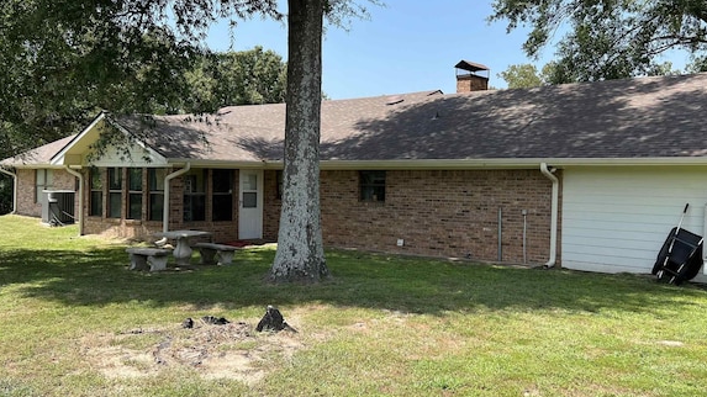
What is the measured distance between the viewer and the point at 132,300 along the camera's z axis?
7.85 m

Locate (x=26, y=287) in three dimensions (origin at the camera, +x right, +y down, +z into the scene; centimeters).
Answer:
(-488, 134, 876)

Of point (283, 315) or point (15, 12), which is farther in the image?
point (15, 12)

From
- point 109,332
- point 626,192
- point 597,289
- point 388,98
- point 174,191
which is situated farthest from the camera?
point 388,98

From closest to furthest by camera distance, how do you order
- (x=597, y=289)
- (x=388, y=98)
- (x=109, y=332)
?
1. (x=109, y=332)
2. (x=597, y=289)
3. (x=388, y=98)

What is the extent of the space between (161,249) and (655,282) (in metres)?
8.63

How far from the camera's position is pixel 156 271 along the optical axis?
10.4 m

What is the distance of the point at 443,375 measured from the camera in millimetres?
4742

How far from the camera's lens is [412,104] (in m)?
17.2

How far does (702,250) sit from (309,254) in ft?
21.4

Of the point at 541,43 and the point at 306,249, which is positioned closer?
the point at 306,249

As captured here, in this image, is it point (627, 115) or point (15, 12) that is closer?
point (15, 12)

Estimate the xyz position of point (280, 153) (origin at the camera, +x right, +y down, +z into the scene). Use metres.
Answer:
(-2.01, -1.24, 16.12)

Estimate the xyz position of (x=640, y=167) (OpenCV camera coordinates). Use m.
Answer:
(5.16, -0.56, 10.43)

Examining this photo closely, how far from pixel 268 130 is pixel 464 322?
13.1m

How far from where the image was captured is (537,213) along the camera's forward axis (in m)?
11.7

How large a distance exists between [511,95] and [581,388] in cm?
1215

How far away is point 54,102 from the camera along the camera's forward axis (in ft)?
36.9

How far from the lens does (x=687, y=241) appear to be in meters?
9.83

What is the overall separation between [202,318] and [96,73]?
533cm

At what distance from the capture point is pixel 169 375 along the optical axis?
470 cm

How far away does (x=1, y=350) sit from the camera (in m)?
5.42

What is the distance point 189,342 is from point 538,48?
14.3 metres
